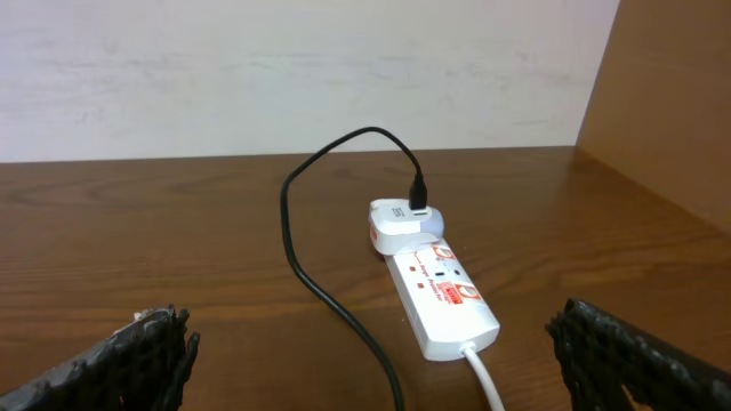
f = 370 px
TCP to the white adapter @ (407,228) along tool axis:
9.5 in
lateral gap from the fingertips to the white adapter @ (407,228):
right: 1.6 in
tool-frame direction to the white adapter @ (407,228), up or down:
down
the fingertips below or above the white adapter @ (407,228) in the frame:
below
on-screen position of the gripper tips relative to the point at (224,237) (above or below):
below
